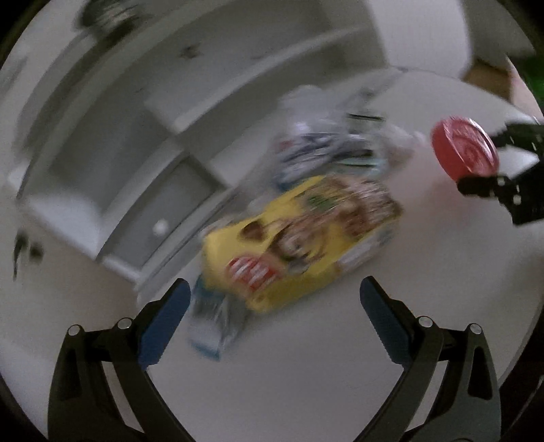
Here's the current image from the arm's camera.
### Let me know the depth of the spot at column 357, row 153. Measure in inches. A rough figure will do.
9

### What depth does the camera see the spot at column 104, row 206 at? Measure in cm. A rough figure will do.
33

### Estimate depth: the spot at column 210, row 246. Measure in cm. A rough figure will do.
15

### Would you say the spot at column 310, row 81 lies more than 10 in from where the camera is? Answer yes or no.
yes

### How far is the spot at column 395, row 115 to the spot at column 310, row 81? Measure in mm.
252

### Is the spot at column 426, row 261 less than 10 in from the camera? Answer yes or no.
yes

